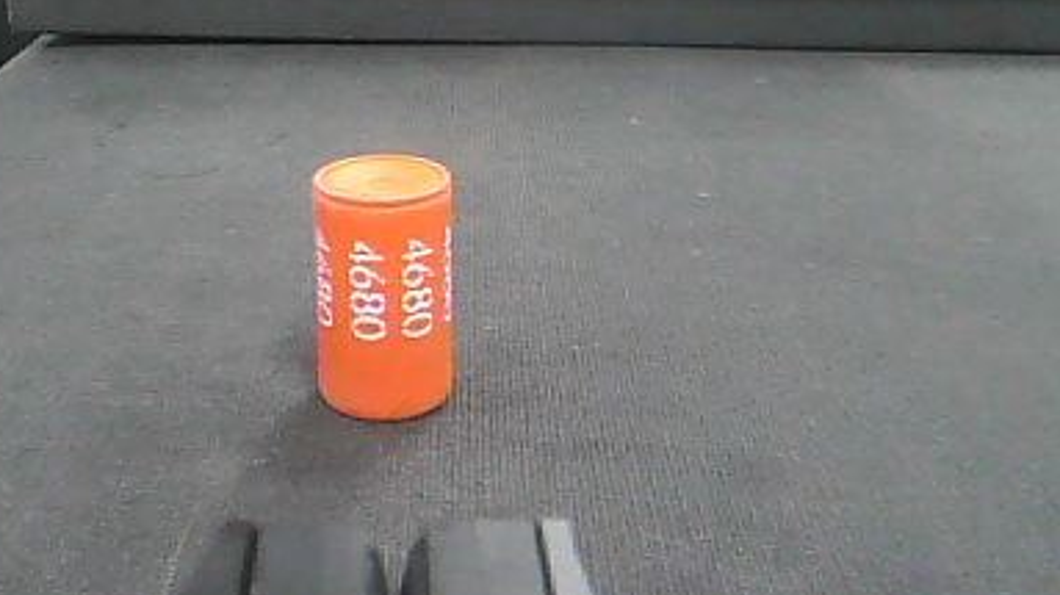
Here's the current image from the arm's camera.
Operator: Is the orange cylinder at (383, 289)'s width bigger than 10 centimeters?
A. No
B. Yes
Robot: A
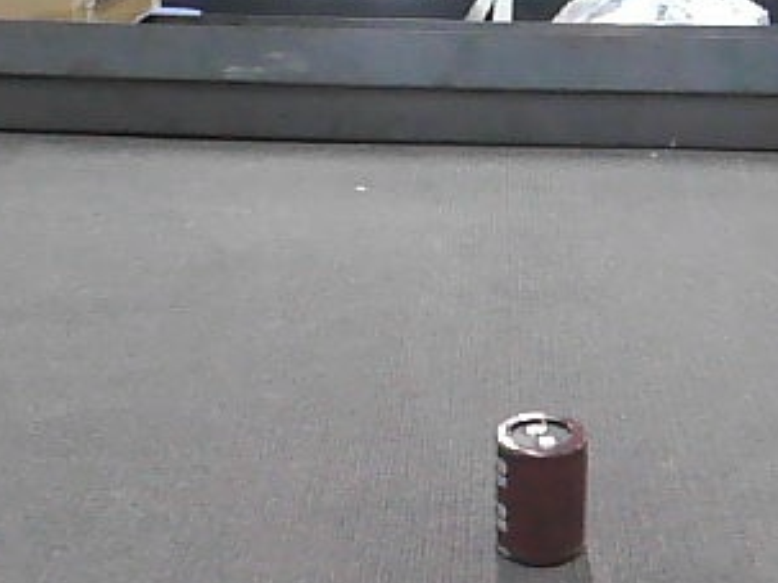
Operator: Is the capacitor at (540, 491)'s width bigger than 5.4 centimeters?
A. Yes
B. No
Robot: B
